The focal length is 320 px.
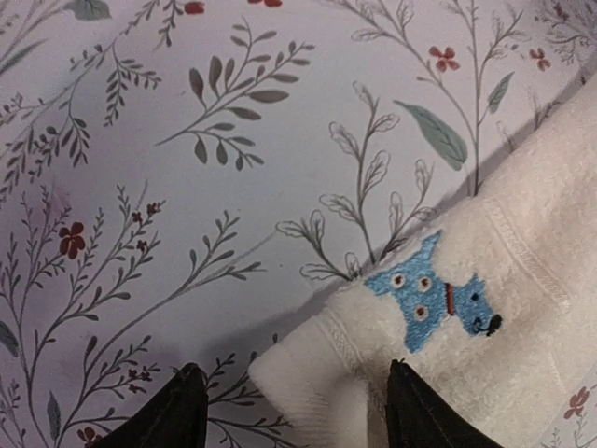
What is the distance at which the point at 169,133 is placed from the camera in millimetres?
106

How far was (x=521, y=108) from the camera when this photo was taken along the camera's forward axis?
110mm

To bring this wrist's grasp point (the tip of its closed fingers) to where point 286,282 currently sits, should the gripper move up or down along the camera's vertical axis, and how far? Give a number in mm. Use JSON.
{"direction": "up", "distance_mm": 31}

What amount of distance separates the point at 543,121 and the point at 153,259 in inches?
6.78

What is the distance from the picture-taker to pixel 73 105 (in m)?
0.107

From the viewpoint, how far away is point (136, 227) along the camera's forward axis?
104 millimetres

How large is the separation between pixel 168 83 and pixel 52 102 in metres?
0.060

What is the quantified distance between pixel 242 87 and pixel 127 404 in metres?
0.130

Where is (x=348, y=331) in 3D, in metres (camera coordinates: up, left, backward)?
(-0.036, -0.017, -0.097)

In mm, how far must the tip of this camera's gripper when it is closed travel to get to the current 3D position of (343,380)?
16

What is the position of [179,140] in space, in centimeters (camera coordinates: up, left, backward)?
(2.8, 4.1, -10.6)

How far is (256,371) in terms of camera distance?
0.099 meters

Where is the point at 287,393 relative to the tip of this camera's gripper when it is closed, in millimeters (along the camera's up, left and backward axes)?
(-7, 3, -3)

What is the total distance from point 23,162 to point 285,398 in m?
0.146

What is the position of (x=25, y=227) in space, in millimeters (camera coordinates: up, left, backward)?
(-3, 116, -103)

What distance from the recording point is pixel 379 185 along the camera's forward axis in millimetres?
106

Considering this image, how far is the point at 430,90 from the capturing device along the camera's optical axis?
0.109m

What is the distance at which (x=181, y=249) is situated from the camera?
0.340 feet

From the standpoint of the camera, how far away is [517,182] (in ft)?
0.327

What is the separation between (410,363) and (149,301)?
0.303 feet

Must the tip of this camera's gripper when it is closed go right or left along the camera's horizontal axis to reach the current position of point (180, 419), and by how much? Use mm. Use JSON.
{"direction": "left", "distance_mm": 31}

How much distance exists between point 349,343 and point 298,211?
0.046 m
